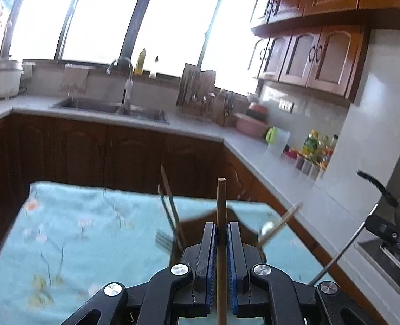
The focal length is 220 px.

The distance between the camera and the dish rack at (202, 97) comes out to 159.6 centimeters.
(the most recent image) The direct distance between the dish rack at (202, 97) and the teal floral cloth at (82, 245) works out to 140.3 centimeters.
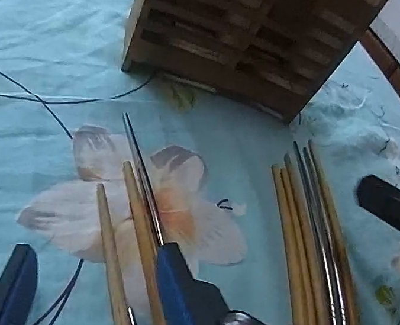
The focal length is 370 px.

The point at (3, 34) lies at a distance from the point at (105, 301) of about 17.7 centimeters.
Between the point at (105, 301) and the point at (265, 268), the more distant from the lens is the point at (265, 268).
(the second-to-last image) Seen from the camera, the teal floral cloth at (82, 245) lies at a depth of 38.5 centimeters.
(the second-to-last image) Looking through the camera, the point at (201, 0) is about 160.0 centimeters away.
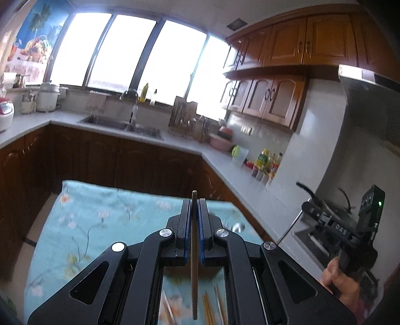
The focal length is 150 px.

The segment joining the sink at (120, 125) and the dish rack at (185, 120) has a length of 67.8 centimeters.
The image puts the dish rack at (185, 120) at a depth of 158.5 centimeters.
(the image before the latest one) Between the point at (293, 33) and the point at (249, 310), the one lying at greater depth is the point at (293, 33).
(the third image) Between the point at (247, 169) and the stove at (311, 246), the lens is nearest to the stove at (311, 246).
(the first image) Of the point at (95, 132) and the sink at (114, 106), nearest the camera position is the point at (95, 132).
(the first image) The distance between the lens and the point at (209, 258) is 8.5 centimeters.
